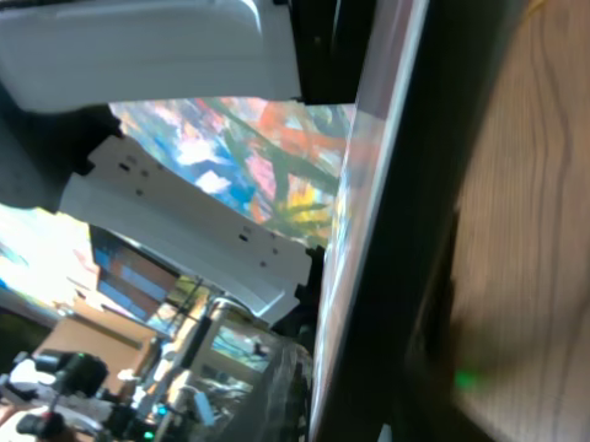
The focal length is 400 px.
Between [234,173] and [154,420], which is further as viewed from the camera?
[154,420]

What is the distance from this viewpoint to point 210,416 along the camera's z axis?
1587 millimetres

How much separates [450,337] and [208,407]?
142.5 centimetres

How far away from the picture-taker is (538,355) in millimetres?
293

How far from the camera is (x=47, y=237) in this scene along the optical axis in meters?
2.555

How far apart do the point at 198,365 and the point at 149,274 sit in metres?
0.567

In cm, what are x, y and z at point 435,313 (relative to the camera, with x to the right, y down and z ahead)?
(15.6, 10.3, 43.1)

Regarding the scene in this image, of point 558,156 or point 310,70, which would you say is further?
point 558,156

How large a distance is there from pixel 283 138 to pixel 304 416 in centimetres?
103.1

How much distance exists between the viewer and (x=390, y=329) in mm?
53

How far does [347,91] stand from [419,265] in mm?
173

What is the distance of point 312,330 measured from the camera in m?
0.333

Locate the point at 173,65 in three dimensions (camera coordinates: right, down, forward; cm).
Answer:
(-6.4, -8.3, 21.7)

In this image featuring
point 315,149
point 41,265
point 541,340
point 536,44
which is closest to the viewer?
point 541,340

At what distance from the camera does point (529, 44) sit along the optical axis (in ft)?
1.793

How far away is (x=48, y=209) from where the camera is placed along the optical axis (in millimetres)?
295

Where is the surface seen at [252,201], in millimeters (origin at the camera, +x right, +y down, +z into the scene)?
(-141, -65, 1377)

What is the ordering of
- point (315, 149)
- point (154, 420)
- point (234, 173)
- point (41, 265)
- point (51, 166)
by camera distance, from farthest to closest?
point (41, 265), point (154, 420), point (234, 173), point (315, 149), point (51, 166)

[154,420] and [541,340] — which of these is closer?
[541,340]

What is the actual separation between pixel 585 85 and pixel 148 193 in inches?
17.50

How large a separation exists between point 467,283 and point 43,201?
38.6cm

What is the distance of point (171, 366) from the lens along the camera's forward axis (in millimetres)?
1613

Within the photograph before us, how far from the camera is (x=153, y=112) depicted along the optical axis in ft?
3.977
